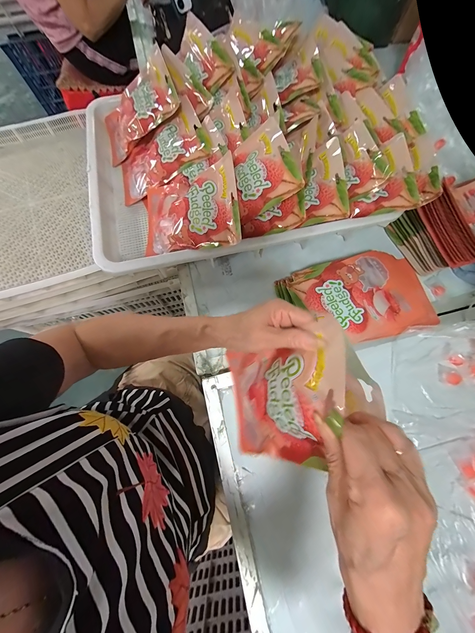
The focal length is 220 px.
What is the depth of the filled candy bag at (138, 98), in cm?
49.7
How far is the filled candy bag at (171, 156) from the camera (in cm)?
48.5
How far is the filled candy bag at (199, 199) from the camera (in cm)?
42.3
